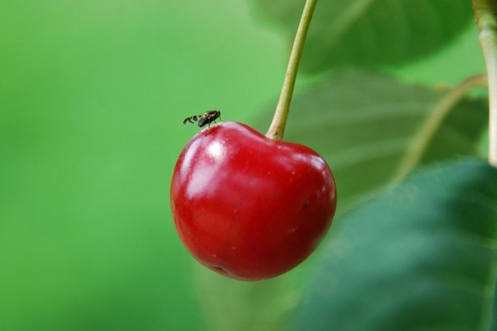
Operator: open gripper how much for the red cherry?
Robot: About 1.9 cm.
Operator: Tell which is farther away: the red cherry or the small black fly.
Robot: The small black fly is further.
Operator: If I'm looking through this camera, how far away is the green leaf located at 379,130?
Robot: About 20.0 cm from the camera.
Operator: Calculate the distance from the red cherry located at 251,201 to the small black fly located at 204,118.
Robot: roughly 2.8 cm
